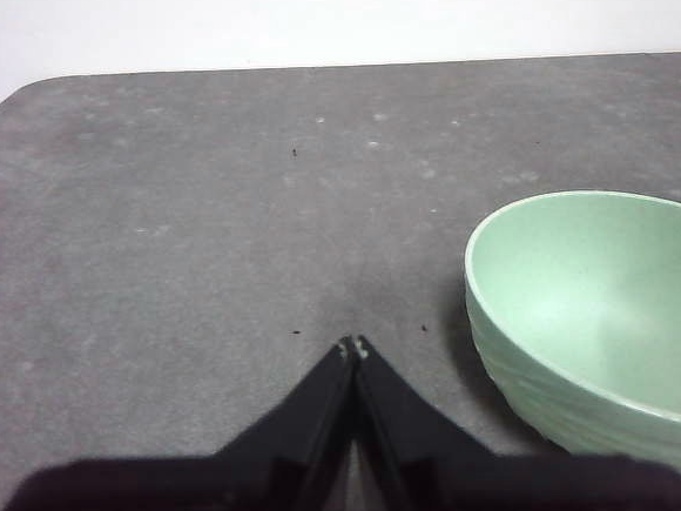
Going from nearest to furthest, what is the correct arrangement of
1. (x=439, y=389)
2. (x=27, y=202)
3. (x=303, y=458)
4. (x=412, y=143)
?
1. (x=303, y=458)
2. (x=439, y=389)
3. (x=27, y=202)
4. (x=412, y=143)

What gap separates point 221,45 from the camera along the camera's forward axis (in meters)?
0.728

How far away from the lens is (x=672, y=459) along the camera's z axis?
177 millimetres

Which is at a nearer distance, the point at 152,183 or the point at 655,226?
the point at 655,226

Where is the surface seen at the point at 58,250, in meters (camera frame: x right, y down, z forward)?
(-0.199, -0.003, 0.383)

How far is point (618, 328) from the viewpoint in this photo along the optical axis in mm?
286

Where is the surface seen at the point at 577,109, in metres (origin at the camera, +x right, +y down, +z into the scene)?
(0.264, -0.163, 0.589)

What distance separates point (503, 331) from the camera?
19.9 centimetres

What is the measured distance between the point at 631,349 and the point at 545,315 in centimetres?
4.5

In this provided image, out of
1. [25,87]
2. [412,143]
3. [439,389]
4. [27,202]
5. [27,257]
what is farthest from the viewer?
[25,87]

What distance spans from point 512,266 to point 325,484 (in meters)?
0.209

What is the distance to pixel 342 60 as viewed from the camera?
2.475 ft

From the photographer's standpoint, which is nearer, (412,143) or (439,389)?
(439,389)

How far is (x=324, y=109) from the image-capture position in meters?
0.607

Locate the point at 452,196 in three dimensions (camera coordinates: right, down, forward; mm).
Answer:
(92, -48, 436)

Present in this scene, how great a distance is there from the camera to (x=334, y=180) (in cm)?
46.4

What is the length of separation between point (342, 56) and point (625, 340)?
1.938ft

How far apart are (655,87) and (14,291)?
70.1cm

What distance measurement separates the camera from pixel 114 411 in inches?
10.55

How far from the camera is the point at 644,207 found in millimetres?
276

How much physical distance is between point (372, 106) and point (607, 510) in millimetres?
597

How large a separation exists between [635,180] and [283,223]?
0.302 metres

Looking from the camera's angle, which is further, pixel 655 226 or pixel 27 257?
pixel 27 257
